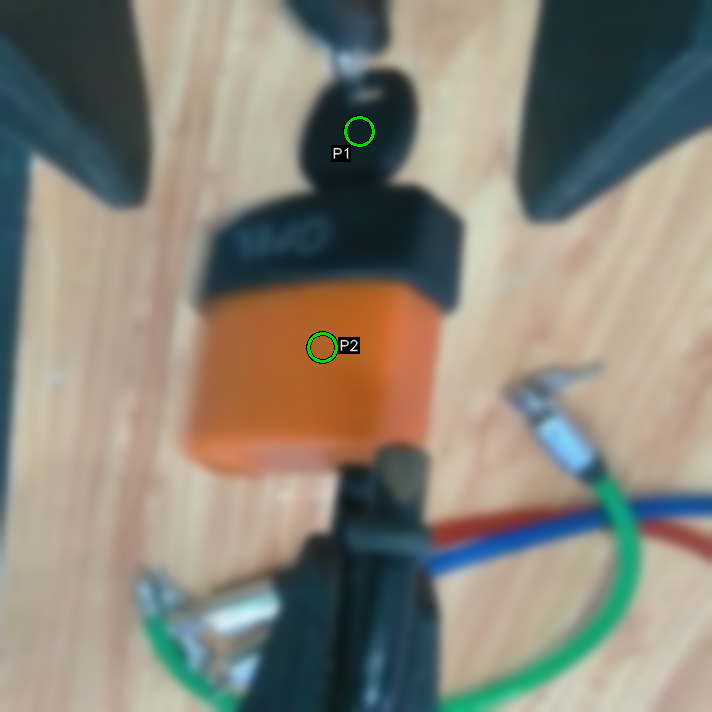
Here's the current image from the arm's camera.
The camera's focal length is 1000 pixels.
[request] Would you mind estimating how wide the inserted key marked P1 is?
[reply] 1.9 centimeters
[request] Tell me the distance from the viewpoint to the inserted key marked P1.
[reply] 16.0 centimeters
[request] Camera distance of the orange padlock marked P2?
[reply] 14.5 centimeters
